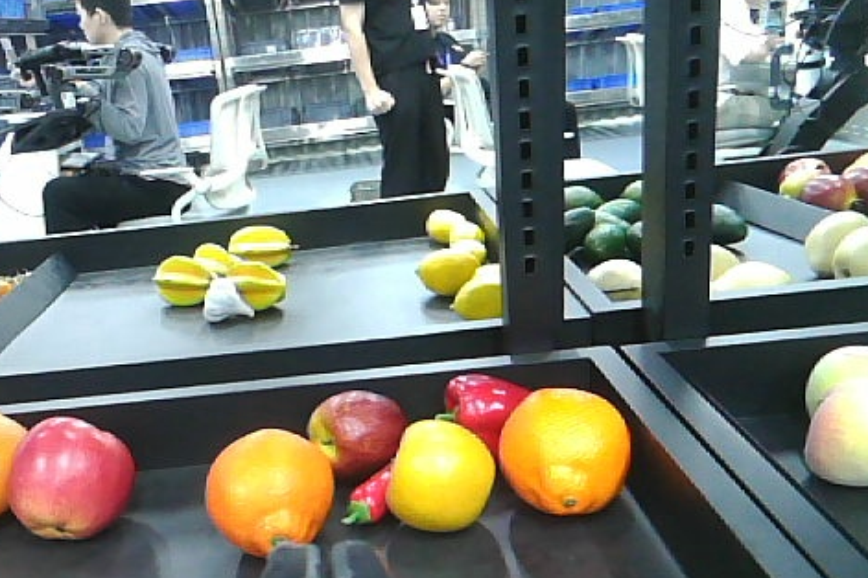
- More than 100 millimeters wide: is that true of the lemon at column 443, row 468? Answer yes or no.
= No.
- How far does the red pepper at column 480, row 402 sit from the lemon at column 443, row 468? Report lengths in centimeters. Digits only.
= 12.0
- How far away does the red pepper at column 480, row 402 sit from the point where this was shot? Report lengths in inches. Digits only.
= 29.0
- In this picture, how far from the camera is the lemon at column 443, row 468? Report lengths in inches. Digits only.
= 24.9
